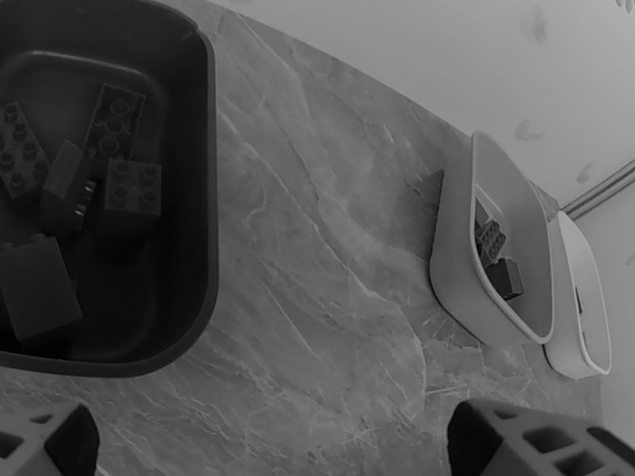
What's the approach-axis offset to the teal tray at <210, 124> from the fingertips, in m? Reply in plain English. Only counting the approach direction, the teal tray at <210, 124> is forward of the fingertip plane by 0.170 metres.
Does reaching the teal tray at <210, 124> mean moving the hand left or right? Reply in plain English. To center on the teal tray at <210, 124>, the arm must translate left.
